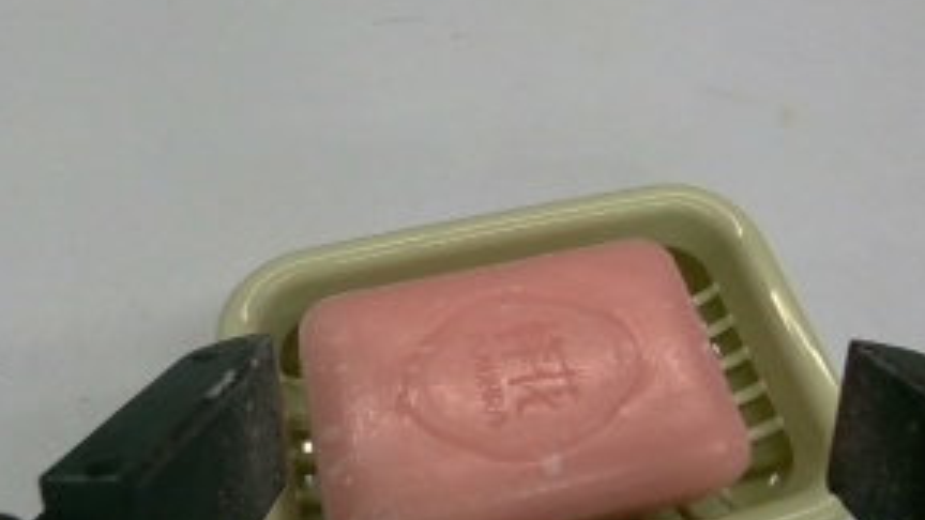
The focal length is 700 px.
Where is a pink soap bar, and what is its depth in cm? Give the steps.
Pixel: (525, 412)
Edges: (315, 448), (711, 349)
Apparent span = sqrt((711 - 315)^2 + (448 - 349)^2) = 408 px
Physical span ≈ 7.4 cm
Distance = focal length * physical span / apparent span = 700 * 7.4 / 408 = 12.7 cm
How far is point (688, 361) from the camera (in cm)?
12.9
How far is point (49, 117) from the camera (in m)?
0.206
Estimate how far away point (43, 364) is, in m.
0.170
